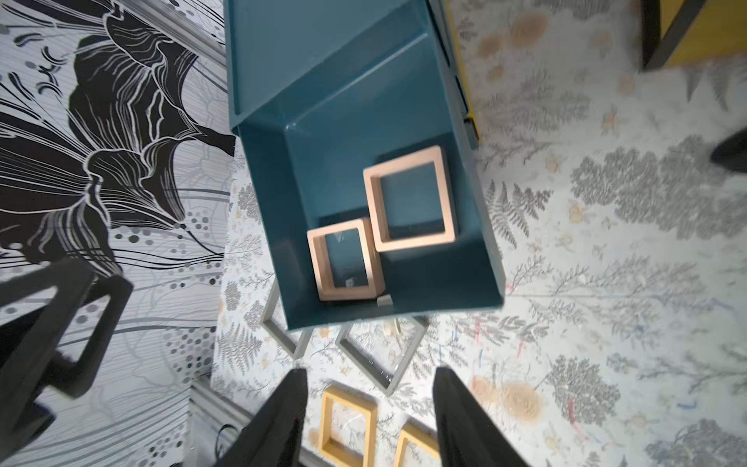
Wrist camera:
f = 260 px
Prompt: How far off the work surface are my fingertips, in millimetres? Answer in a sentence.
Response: The tips are 272 millimetres up.

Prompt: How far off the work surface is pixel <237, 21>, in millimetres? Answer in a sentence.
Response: Its height is 215 millimetres.

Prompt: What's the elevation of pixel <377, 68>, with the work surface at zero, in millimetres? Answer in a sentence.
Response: Its height is 164 millimetres.

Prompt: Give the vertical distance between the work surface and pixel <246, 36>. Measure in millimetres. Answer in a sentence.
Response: Its height is 215 millimetres.

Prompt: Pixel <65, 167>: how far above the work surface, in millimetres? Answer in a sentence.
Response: It's 251 millimetres up.

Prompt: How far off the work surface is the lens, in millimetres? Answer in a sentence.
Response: The camera is at 357 millimetres.

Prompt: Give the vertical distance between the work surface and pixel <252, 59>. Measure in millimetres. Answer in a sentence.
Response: It's 214 millimetres up.

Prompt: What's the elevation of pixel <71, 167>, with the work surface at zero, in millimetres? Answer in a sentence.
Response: It's 244 millimetres up.

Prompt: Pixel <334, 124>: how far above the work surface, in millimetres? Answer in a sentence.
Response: Its height is 158 millimetres.

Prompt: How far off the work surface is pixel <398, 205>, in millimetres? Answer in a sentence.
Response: It's 142 millimetres up.

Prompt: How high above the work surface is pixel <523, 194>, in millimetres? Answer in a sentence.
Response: Its height is 0 millimetres.

